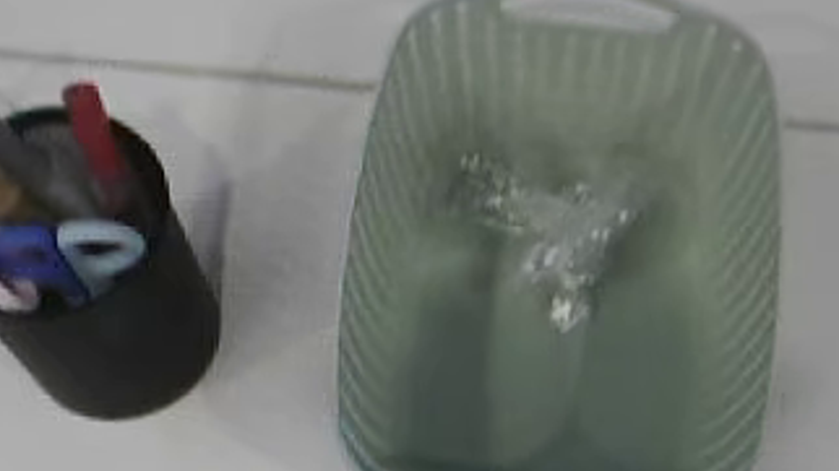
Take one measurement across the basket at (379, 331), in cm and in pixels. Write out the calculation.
True span ≈ 15.7 cm
Edges: (350, 236), (779, 265)
Span in pixels = √((779 - 350)² + (265 - 236)²) = 430 px
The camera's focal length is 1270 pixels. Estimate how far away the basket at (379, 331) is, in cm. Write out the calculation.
Distance = focal length × true span / span in pixels = 1270 × 15.7 / 430 = 46.4 cm
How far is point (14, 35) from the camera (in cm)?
58.4
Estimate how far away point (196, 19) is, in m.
0.588
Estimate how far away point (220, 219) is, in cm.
55.4
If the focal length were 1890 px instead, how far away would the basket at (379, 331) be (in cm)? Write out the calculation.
Distance = focal length × true span / span in pixels = 1890 × 15.7 / 430 = 69.0 cm
